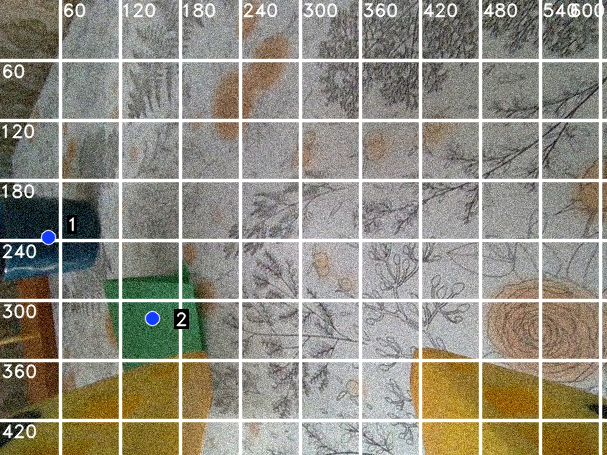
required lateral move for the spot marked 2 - left
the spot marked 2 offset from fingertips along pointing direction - 17.2cm
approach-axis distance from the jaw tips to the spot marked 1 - 26.8cm
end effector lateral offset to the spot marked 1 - left 26.3cm
